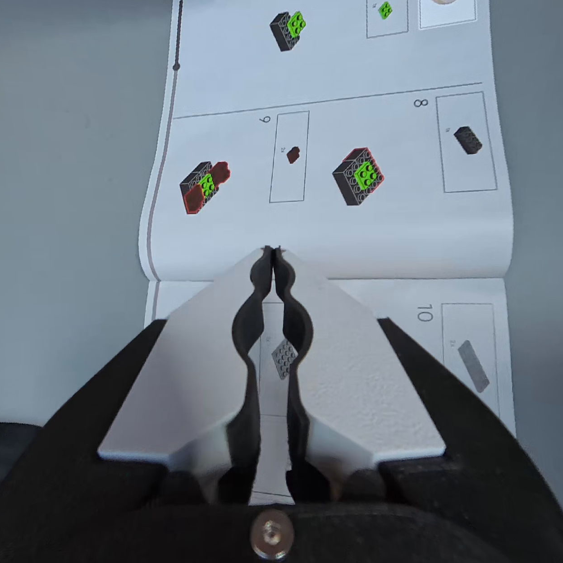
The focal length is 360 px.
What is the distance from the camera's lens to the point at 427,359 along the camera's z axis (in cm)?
8.4

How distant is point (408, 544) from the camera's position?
0.162 ft

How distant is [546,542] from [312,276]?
78 millimetres

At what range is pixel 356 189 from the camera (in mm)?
177

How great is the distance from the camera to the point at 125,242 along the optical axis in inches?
8.23

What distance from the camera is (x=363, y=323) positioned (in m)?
0.094

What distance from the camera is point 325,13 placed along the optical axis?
201 millimetres

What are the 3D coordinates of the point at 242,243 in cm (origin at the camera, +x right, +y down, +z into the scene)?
(-2.0, -1.9, 18.7)

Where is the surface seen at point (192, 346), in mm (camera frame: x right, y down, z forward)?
(-21, 16, 87)

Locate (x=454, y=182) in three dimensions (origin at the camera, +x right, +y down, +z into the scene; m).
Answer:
(0.079, -0.045, 0.167)

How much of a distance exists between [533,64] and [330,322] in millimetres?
173

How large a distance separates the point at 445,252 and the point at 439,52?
0.104m

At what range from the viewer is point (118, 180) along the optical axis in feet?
0.710

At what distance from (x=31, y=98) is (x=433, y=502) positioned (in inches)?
12.14

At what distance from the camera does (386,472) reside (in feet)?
0.205

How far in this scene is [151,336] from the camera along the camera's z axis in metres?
0.090
